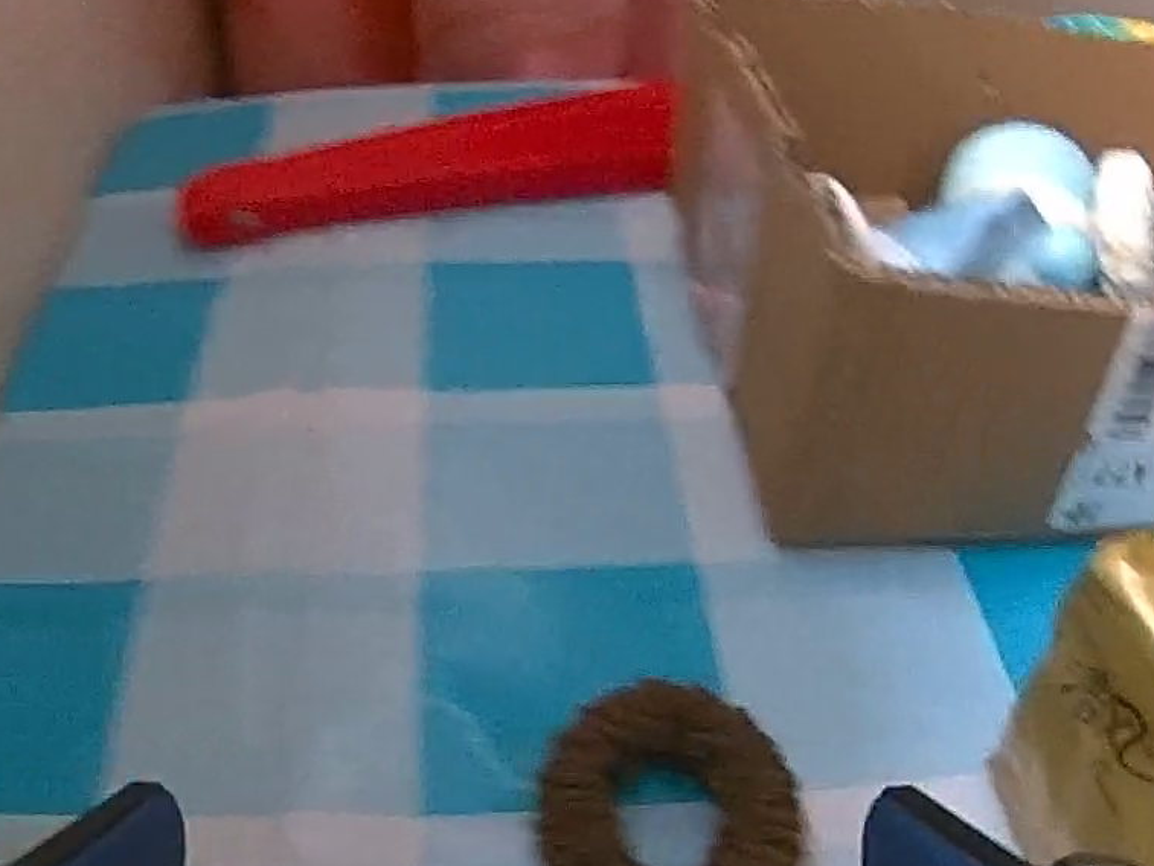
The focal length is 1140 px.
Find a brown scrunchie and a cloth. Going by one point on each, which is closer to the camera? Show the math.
Brown scrunchie: pixel (680, 726), depth ≈ 18.8 cm
Cloth: pixel (316, 519), depth ≈ 23.4 cm
Compare the depths: 18.8 < 23.4
Answer: brown scrunchie
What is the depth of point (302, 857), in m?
0.178
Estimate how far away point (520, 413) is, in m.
0.257
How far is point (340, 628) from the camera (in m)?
0.213
